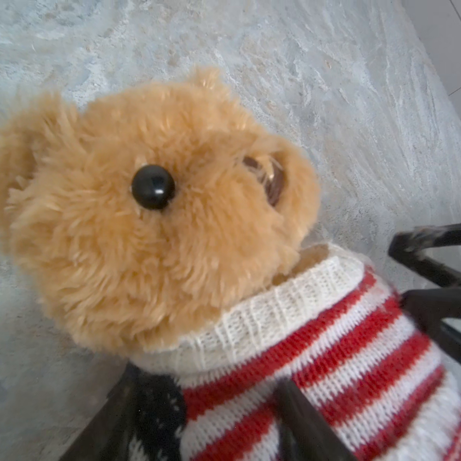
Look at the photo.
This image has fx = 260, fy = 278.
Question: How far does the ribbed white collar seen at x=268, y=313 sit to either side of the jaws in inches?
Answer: right by 0.9 inches

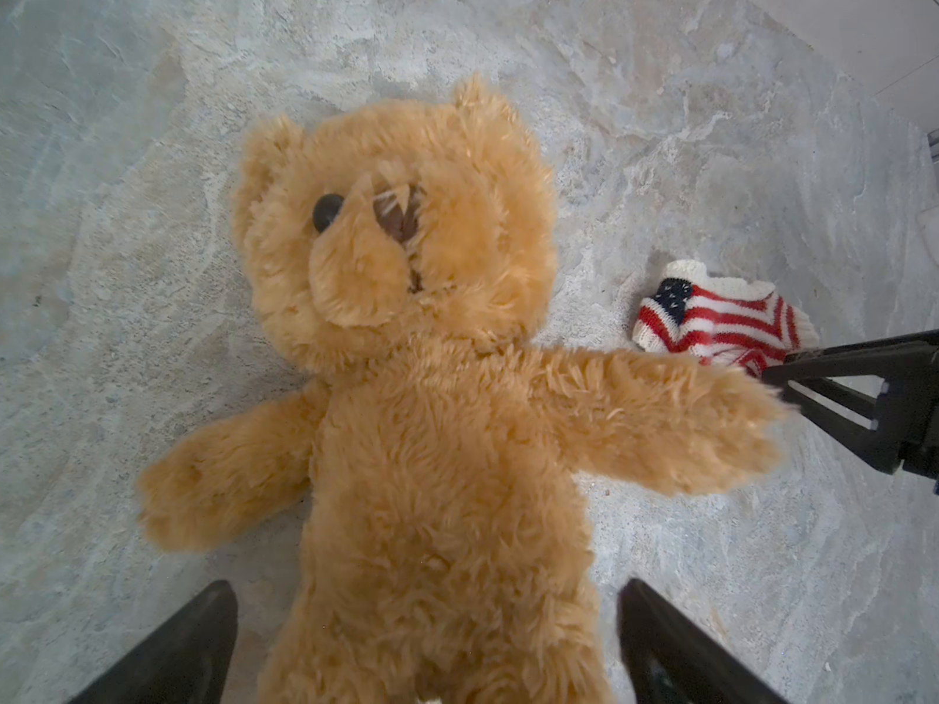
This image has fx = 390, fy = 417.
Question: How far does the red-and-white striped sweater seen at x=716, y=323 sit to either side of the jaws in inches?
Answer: right by 8.5 inches

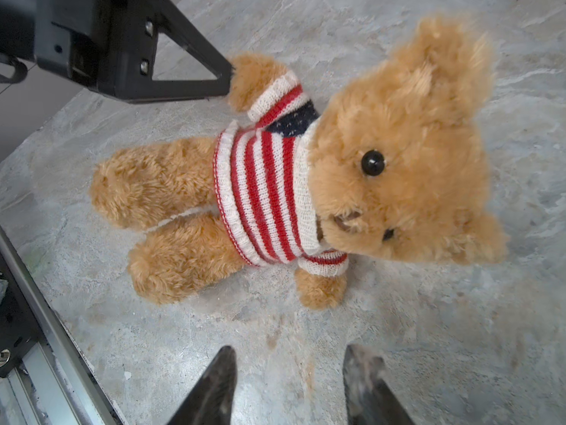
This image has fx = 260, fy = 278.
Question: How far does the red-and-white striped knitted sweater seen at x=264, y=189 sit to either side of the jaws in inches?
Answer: left by 0.4 inches

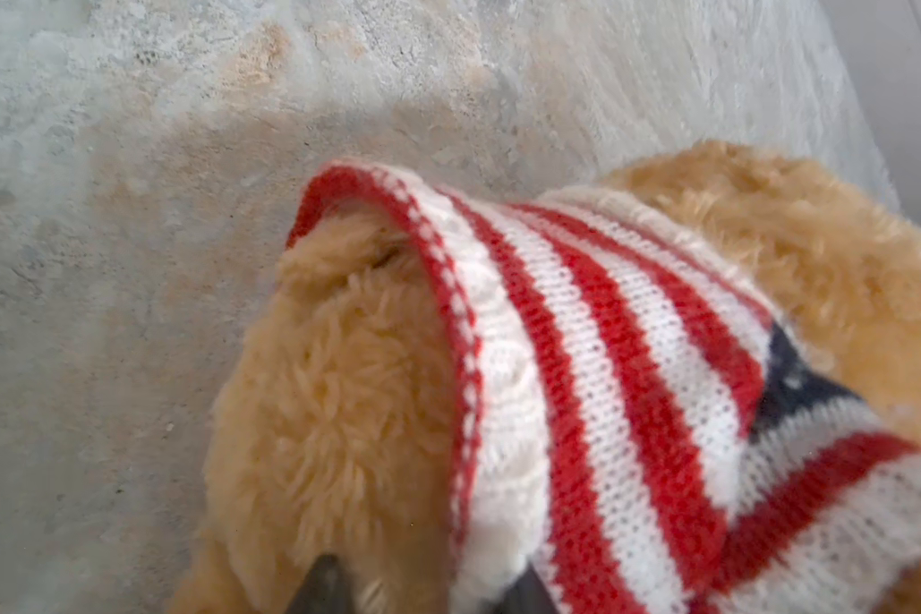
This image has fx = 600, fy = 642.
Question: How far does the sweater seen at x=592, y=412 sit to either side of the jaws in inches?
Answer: right by 1.0 inches

